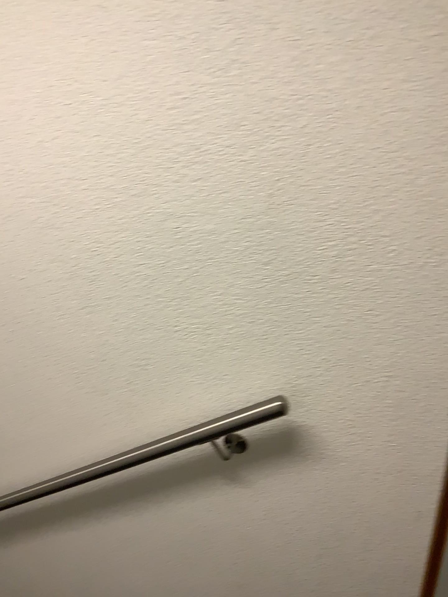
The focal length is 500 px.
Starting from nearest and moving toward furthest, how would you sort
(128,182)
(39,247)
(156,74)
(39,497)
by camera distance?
(156,74)
(128,182)
(39,247)
(39,497)

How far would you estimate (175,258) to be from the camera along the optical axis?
1050mm

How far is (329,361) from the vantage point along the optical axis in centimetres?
102

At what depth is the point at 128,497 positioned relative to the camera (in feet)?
4.48

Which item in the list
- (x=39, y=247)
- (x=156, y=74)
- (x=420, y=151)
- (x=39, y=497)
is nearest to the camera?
(x=420, y=151)

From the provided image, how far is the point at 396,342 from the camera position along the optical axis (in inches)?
38.1

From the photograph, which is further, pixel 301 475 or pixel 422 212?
pixel 301 475

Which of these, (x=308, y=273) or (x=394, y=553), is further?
(x=394, y=553)

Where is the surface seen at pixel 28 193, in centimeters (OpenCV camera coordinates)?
(-43, -22, 110)

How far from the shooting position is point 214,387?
3.79 feet

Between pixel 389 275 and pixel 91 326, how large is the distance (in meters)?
0.68

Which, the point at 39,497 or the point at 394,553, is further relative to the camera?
the point at 39,497

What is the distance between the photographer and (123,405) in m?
1.24

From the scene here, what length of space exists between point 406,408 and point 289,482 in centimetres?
34

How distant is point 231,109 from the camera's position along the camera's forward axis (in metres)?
0.89

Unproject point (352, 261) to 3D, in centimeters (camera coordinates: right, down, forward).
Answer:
(24, -6, 93)

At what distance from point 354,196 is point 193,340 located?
47 centimetres

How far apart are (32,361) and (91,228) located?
418 millimetres

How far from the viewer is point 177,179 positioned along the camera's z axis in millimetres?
979

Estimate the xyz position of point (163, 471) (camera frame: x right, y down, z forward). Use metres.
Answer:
(-0.15, 0.46, 1.28)

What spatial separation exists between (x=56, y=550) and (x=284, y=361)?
1.07 metres

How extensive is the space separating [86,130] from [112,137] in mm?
60

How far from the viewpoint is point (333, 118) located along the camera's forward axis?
2.77 ft
